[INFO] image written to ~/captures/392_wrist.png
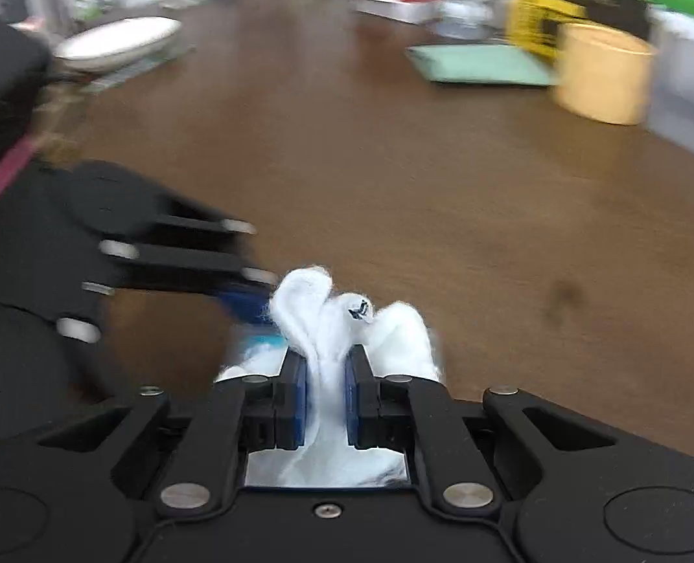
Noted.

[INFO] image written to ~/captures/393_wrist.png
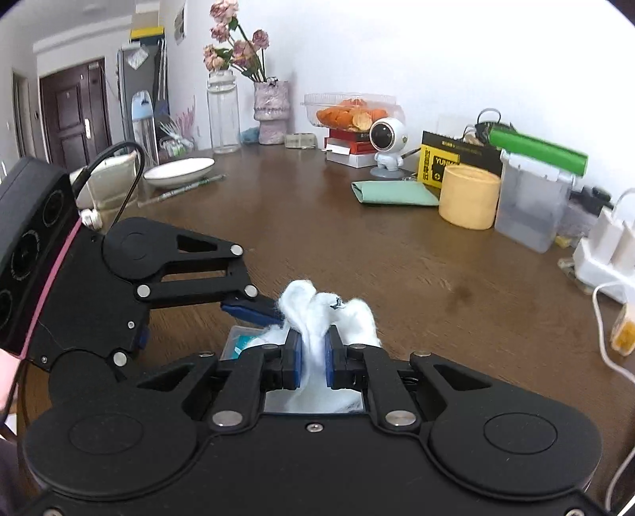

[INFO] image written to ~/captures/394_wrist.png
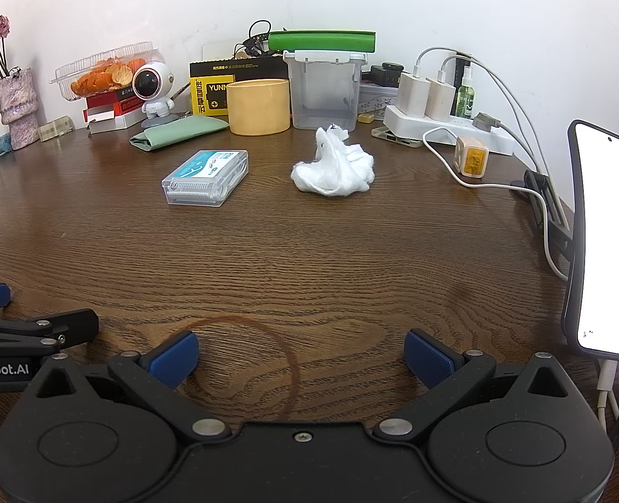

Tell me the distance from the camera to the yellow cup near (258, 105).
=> 39.2 centimeters
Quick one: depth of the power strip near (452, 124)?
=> 38.0 centimeters
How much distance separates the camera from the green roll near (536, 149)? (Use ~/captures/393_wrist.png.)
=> 27.3 centimeters
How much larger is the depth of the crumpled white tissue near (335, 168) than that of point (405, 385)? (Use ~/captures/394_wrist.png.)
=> 13.3 centimeters
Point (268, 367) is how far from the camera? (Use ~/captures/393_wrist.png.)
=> 9.2 centimeters
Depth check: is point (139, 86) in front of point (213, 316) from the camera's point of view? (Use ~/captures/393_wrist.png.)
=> No
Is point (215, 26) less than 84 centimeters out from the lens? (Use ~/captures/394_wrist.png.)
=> Yes
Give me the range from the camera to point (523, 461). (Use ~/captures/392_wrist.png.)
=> 6.9 centimeters
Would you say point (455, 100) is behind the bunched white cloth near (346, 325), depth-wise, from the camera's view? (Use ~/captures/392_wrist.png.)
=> Yes
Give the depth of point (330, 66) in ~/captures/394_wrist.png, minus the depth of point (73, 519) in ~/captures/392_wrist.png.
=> 32.3 centimeters
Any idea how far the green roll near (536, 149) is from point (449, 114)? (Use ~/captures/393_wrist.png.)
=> 28.9 centimeters
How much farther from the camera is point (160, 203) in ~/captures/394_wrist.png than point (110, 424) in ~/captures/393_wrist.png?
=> 22.1 centimeters
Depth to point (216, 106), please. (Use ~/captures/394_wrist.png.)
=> 51.9 centimeters
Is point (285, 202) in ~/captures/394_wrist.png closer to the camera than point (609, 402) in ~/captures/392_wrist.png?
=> No
